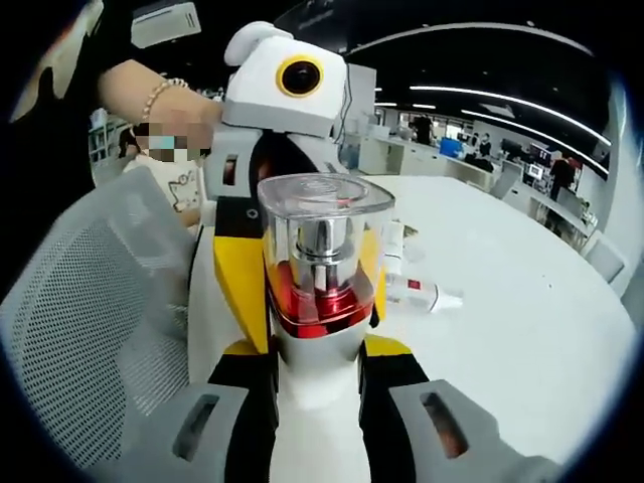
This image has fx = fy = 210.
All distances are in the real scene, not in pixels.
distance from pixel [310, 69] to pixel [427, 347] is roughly 25.8 centimetres
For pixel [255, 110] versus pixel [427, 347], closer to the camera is pixel [255, 110].
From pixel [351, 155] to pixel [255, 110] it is 421.1 centimetres.
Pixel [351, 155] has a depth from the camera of 392.6 centimetres.
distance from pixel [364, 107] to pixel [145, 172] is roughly 489.9 centimetres
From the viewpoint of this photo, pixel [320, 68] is 9.5 centimetres away.
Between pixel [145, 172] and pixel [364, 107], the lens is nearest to pixel [145, 172].
